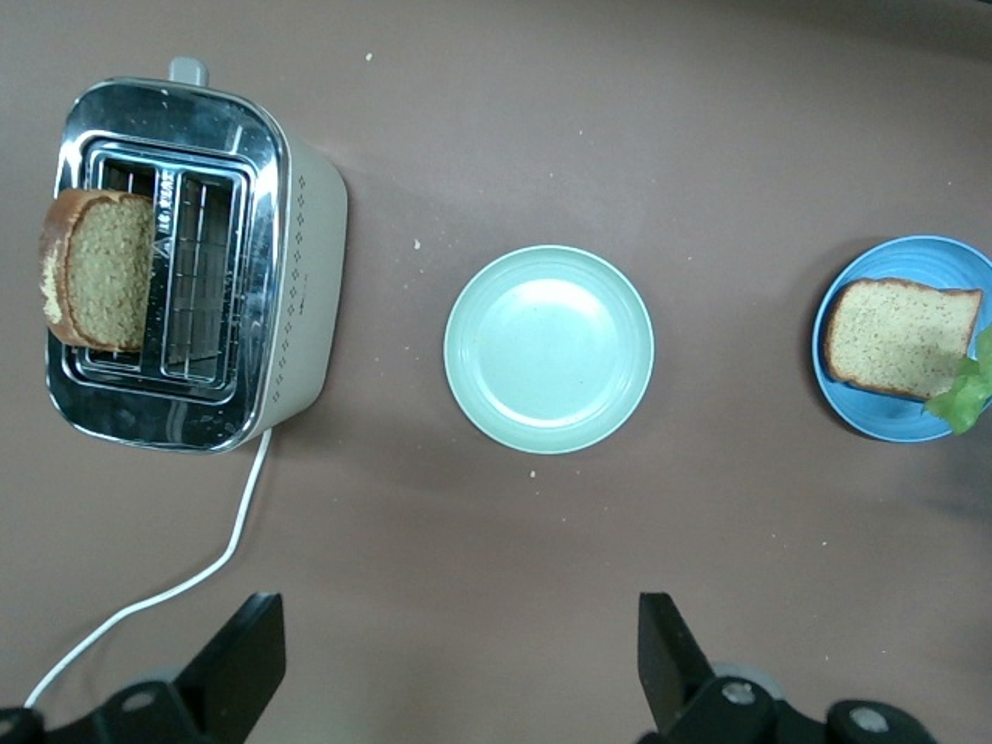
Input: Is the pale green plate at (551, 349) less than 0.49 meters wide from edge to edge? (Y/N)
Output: Y
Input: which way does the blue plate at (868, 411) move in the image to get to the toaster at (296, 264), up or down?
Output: Up
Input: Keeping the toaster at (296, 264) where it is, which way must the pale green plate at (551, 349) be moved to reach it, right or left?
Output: Left
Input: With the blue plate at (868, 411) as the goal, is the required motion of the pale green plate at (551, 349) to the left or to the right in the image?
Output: Right
